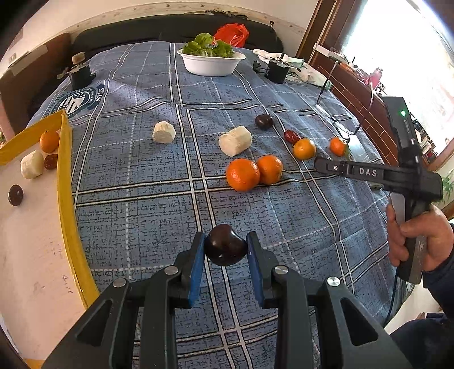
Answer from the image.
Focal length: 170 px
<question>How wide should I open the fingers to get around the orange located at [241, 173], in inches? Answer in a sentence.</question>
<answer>I'd say 1.4 in.</answer>
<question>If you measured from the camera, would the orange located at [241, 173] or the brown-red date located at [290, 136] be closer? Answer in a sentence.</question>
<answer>The orange sits closer.</answer>
